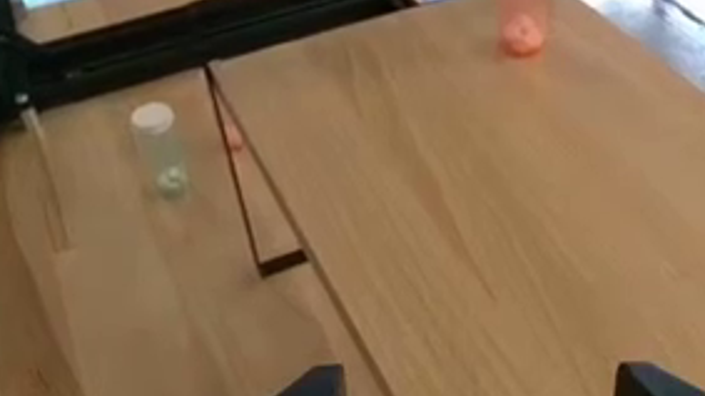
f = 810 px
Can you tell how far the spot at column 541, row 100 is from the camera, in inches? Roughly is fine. About 14 in
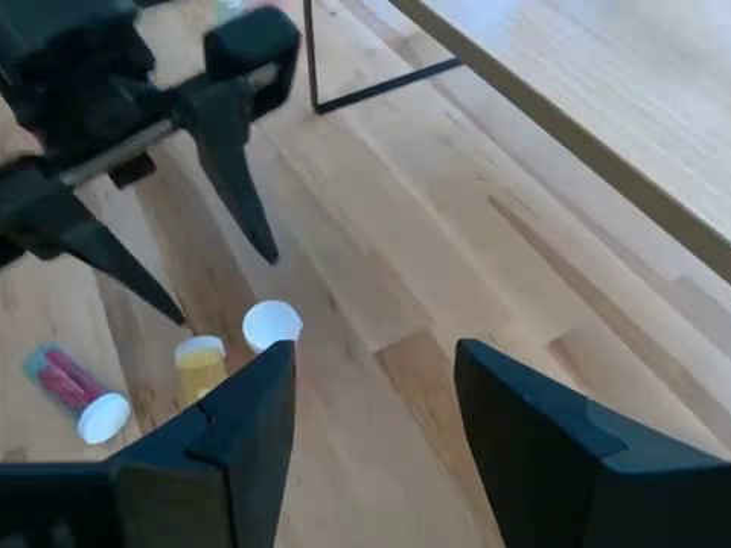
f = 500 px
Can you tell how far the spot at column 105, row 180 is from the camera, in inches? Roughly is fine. About 14 in
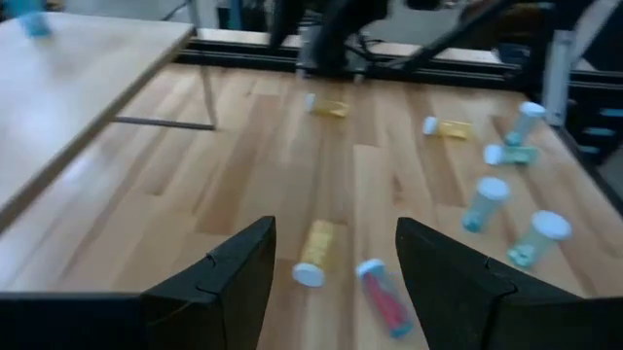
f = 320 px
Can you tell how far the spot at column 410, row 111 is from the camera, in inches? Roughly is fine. About 20 in
